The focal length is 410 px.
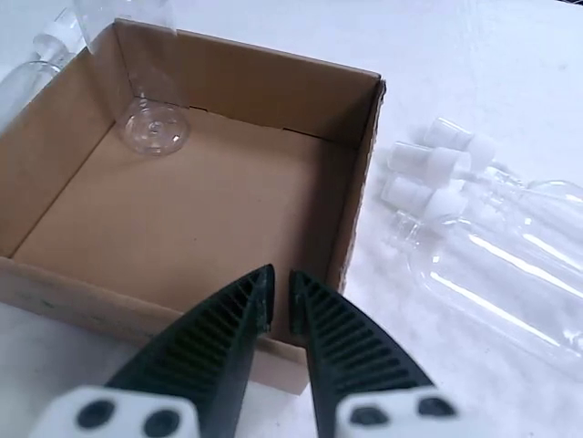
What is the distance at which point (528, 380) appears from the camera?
18.6 cm

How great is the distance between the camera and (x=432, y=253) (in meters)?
0.22

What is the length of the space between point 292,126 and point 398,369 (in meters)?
0.19

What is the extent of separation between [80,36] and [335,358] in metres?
0.29

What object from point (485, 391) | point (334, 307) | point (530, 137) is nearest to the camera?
point (334, 307)

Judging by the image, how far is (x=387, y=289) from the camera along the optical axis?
8.07 inches

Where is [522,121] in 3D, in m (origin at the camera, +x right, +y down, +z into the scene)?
(0.152, -0.066, 0.281)

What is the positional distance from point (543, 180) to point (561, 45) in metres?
0.16

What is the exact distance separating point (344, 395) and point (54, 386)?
0.473 ft

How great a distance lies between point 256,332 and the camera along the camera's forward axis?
124mm

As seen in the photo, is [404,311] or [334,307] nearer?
[334,307]

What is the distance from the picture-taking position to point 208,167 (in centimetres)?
23.8

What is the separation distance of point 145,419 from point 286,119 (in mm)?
204

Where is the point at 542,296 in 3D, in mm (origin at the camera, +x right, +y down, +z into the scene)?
(123, 39, 209)

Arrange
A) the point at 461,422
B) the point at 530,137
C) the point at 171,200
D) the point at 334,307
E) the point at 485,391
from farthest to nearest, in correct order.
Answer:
the point at 530,137, the point at 171,200, the point at 485,391, the point at 334,307, the point at 461,422

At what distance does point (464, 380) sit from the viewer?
184 millimetres

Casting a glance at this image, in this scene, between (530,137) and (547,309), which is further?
(530,137)

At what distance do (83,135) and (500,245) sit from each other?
236 mm

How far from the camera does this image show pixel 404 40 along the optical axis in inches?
12.71

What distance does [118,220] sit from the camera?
0.704ft

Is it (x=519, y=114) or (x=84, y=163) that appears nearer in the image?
(x=84, y=163)

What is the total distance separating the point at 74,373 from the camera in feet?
0.57

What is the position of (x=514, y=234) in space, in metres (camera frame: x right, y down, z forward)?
(0.118, 0.008, 0.227)
